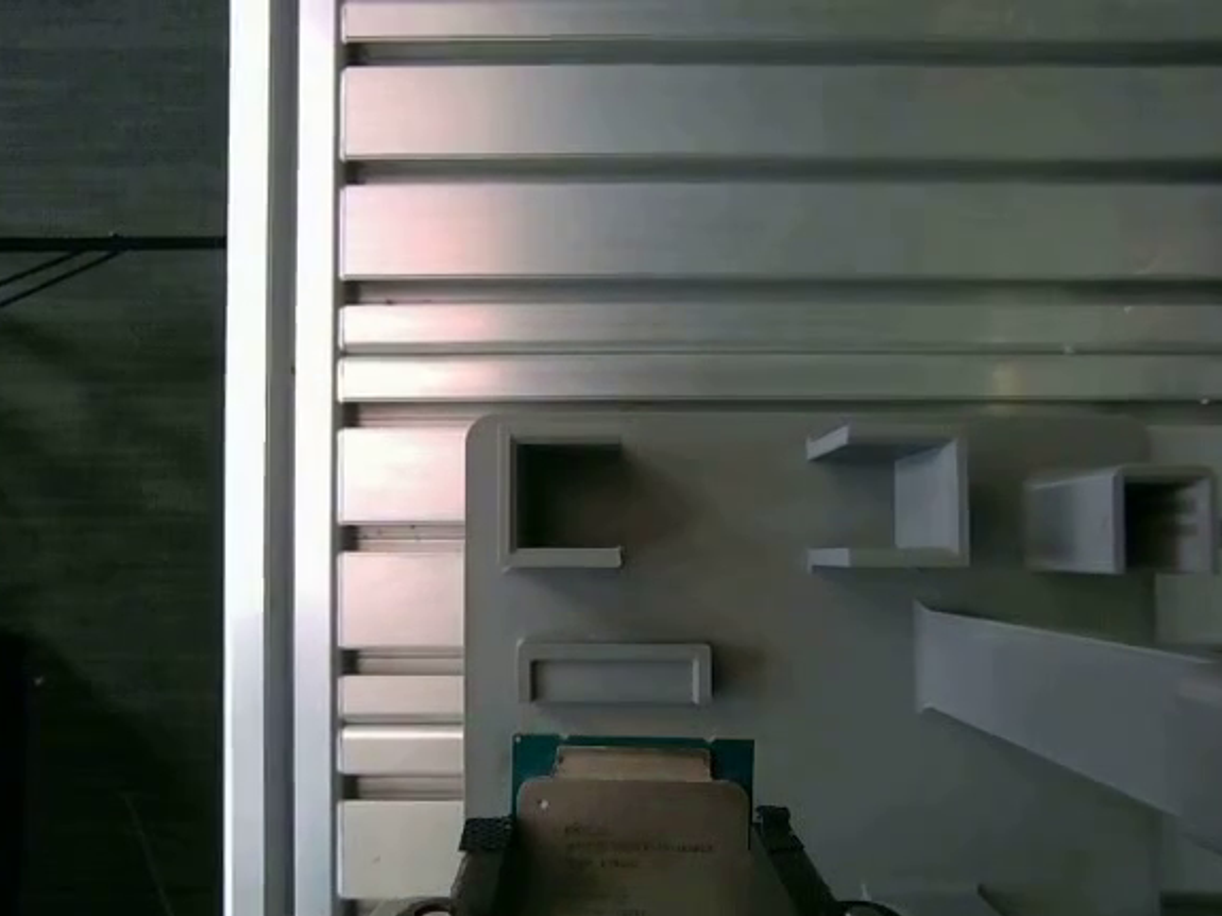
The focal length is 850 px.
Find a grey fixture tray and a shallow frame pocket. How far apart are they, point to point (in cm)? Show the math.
Grey fixture tray: at (755, 640), depth ~ 26.3 cm
Shallow frame pocket: at (611, 676), depth ~ 25.4 cm
Gap in the image plane ~ 4.6 cm
Depth gap = 26.3 - 25.4 = 0.9 cm
Straight-line distance = sqrt(gap in the image plane**2 + depth gap**2) = sqrt(4.6**2 + 0.9**2) = 4.7 cm
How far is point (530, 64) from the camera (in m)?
0.276
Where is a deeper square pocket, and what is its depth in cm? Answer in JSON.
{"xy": [566, 500], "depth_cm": 26.5}
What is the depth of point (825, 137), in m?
0.275
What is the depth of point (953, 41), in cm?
27.6
